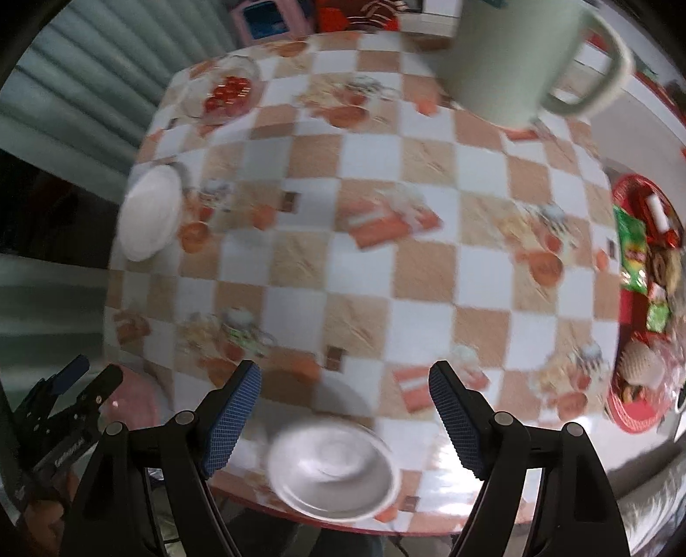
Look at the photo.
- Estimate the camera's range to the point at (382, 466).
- About 0.218 m.
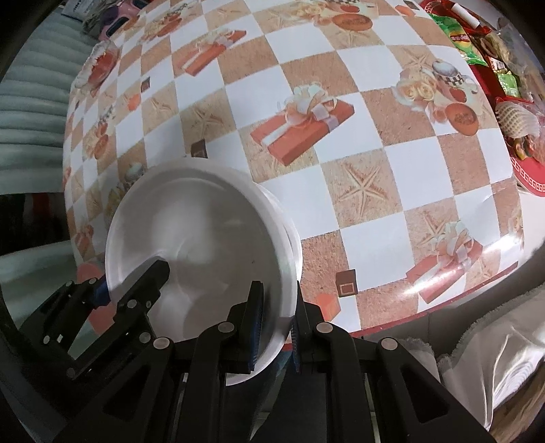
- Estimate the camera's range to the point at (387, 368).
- About 0.050 m.
